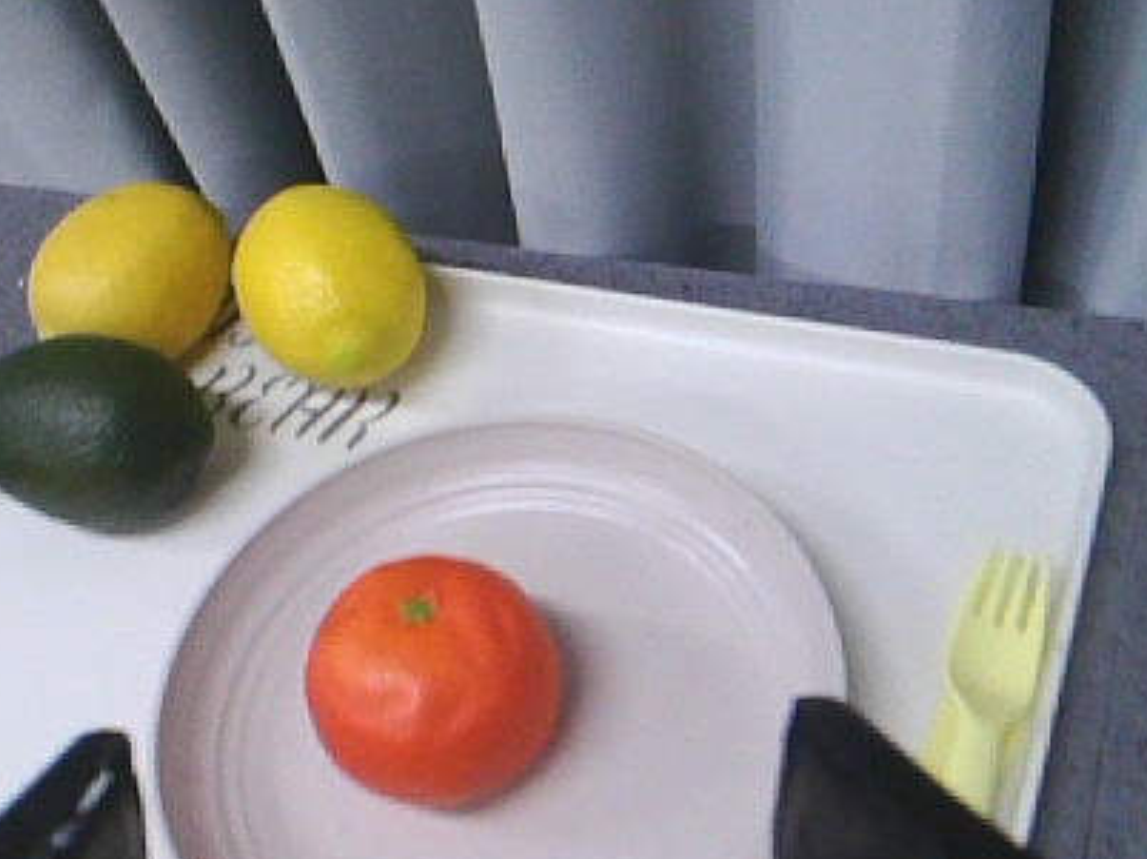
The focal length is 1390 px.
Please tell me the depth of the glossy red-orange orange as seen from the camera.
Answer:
363 mm.
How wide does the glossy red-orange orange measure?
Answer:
69 mm.
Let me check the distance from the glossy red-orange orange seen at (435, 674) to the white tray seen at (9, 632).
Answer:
192 mm.
